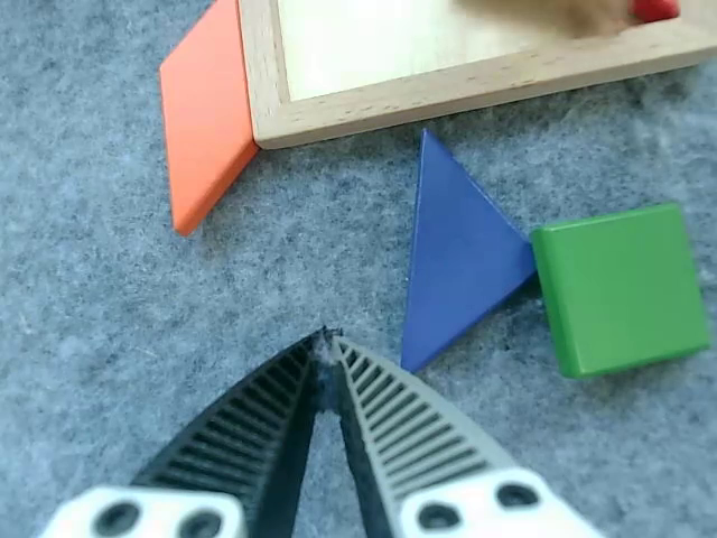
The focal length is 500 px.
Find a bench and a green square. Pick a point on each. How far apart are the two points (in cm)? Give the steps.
Bench: at (101, 325), depth ≈ 15.3 cm
Green square: at (622, 285), depth ≈ 11.3 cm
Offset across the image ≈ 13.7 cm
Depth offset = 15.3 − 11.3 = 4.0 cm
Total distance = √(offset across the image² + depth offset²) = √(13.7² + 4.0²) = 14.3 cm
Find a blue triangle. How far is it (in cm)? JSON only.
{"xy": [461, 263], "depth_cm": 12.5}
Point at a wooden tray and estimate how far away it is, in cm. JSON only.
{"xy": [447, 100], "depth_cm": 13.3}
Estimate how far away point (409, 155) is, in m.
0.141
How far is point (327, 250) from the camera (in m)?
0.143
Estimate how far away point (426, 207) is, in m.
0.129
